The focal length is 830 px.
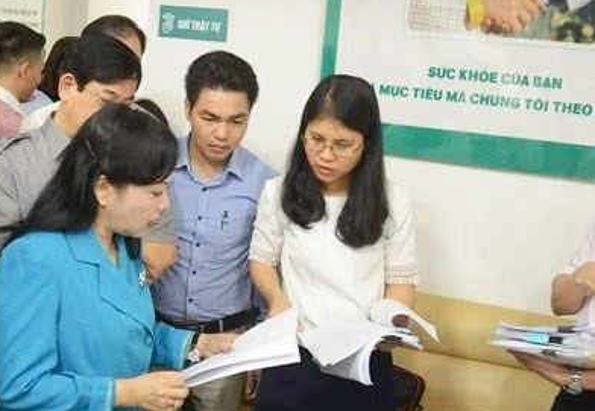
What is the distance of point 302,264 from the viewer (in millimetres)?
2298

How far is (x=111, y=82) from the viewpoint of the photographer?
238 cm

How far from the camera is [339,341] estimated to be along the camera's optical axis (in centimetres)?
197

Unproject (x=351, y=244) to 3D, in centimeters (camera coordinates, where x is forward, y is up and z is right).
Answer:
(226, -11, 14)

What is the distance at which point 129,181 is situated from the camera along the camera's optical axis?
1639 millimetres

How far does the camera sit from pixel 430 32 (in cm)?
309

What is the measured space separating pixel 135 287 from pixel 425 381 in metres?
1.61

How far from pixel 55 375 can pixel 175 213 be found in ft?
3.19

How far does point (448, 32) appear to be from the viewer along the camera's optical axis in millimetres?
3076

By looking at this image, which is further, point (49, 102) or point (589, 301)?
point (49, 102)

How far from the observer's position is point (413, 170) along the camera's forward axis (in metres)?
3.20

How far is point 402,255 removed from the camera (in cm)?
234

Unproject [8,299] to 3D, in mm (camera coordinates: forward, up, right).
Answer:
(1543, -179, -550)

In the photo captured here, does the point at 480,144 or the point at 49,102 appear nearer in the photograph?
the point at 480,144

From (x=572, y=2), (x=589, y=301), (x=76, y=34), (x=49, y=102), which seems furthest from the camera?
(x=76, y=34)

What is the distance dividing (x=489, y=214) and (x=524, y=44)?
62 centimetres

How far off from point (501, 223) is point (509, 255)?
0.40ft

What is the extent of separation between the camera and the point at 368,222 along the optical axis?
226 cm

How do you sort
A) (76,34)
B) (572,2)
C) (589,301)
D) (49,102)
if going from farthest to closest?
1. (76,34)
2. (49,102)
3. (572,2)
4. (589,301)

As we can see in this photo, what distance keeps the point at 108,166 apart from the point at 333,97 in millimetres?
787

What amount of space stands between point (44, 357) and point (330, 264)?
933mm

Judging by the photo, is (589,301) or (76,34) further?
(76,34)

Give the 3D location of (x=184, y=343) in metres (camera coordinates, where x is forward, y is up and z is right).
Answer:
(1.93, -0.32, -0.26)
